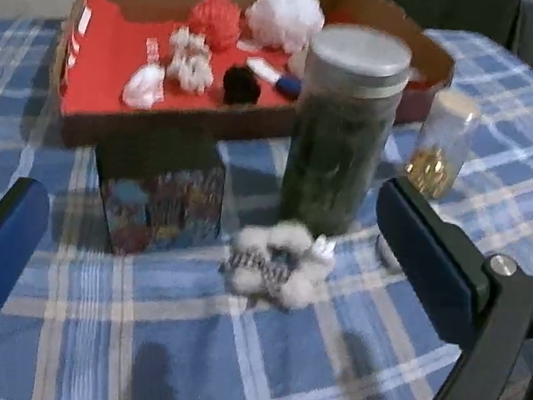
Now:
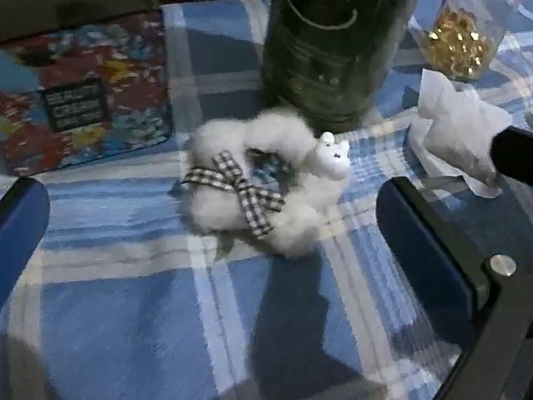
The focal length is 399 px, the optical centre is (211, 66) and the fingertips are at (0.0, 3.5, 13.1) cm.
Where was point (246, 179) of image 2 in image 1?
[267, 263]
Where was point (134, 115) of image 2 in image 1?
[198, 222]
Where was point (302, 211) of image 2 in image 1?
[301, 283]
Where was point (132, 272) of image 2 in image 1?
[192, 316]
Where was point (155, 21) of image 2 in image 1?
[220, 168]
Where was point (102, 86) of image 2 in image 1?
[183, 204]
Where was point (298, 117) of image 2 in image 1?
[302, 226]
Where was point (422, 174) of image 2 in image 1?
[386, 265]
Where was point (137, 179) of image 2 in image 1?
[197, 260]
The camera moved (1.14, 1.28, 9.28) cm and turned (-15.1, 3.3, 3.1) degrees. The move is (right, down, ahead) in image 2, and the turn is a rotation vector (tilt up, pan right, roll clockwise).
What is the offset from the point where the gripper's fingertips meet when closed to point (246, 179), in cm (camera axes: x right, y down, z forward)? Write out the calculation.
In image 1: (267, 263)
Lens distortion: too large to triangulate
Depth ~ 13.4 cm
Right of the camera = (x - centre x) * depth / focal length = (246 - 211) * 13.4 / 399 = 1.2 cm
Down from the camera = (y - centre y) * depth / focal length = (179 - 66) * 13.4 / 399 = 3.8 cm
Offset = (right, down, depth) - fingertips = (1.2, 3.8, 13.4) - (0.0, 3.5, 13.1) = (1.2, 0.3, 0.3) cm
If I closed now, would that point be between the fingertips? yes
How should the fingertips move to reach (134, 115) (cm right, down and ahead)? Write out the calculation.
In image 1: (198, 222)
Lens distortion: small
Corrected for the turn = (198, 222) rotated by (15.1, -3.3, -3.1) degrees = (182, 111)
Shift in x = 182 - 134 = 48 px
Pixels from centre = 182 - 211 = -29 px
Depth = (focal length * move right - pixels from centre * move ahead) / shift = (399 * 1.14 - (-29) * 9.28) / 48 = (454.86 - (-269.12)) / 48 = 723.98 / 48 = 15.1 cm
Right of the camera = (x - centre x) * depth / focal length = (134 - 211) * 15.1 / 399 = -2.9 cm
Down from the camera = (y - centre y) * depth / focal length = (115 - 66) * 15.1 / 399 = 1.9 cm
Offset = (right, down, depth) - fingertips = (-2.9, 1.9, 15.1) - (0.0, 3.5, 13.1) = (-2.9, -1.6, 2.0) cm
If I closed now, would that point be between the fingertips? no
